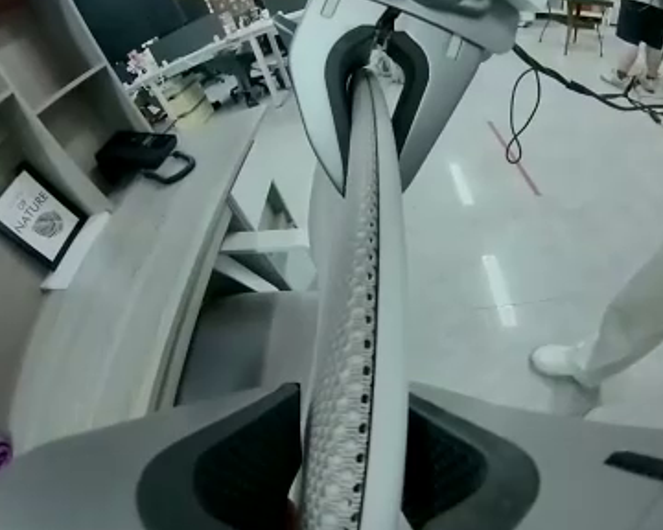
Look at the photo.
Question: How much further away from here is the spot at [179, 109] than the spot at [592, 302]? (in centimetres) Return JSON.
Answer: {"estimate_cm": 194.4}

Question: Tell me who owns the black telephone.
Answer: Can't tell from the photo

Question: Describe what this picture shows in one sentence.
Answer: A gripper holds a long, pale, textured strip in a room with a glossy floor, a desk with a black phone and a framed sign, and people's legs at the right.

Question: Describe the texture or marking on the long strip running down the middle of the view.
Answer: Bumpy, with a row of dark dots

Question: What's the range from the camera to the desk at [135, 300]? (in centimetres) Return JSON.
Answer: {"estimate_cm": 36.2}

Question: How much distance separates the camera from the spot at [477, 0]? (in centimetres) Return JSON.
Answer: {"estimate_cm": 8.7}

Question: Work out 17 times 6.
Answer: 102

